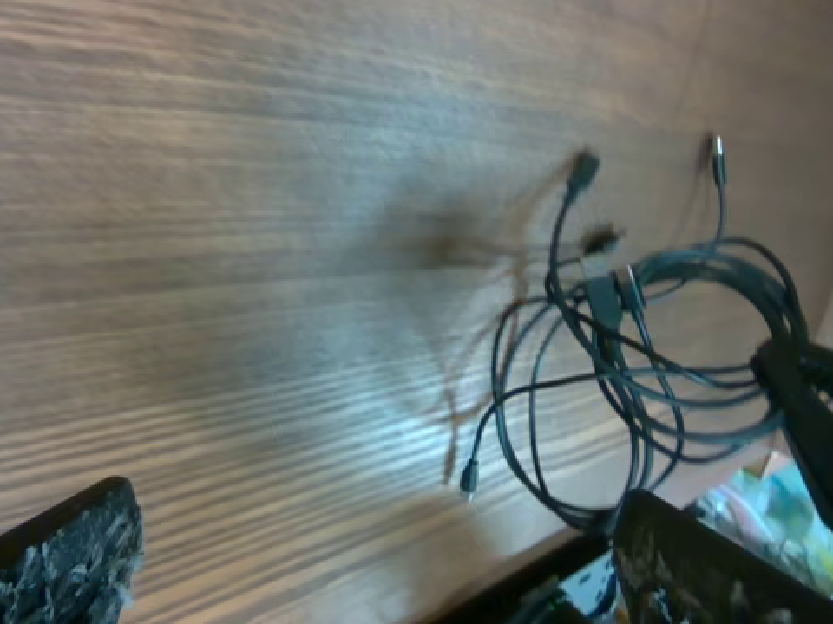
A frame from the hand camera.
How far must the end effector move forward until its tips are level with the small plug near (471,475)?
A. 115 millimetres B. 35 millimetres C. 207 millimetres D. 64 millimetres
C
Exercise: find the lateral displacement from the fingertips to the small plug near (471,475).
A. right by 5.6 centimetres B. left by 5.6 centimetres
A
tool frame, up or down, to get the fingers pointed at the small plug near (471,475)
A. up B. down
B
